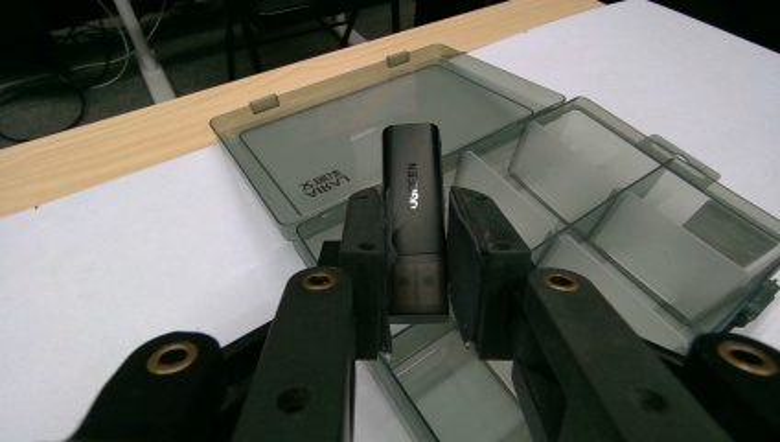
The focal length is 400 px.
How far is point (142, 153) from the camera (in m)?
0.27
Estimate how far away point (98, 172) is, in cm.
26.1
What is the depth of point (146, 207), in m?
0.23
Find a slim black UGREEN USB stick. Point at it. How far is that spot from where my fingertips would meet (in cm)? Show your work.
Where the fingertips would meet: pixel (424, 247), depth ≈ 11.4 cm
Slim black UGREEN USB stick: pixel (418, 306), depth ≈ 9.5 cm
Ahead = object depth - fingertip depth = 9.5 - 11.4 = -1.9 cm
Right of the fingertips ≈ -0.3 cm
Down from the fingertips ≈ 1.3 cm
Straight-line distance = sqrt(ahead^2 + right^2 + down^2) = sqrt((-1.9)^2 + (-0.3)^2 + 1.3^2) = 2.3 cm
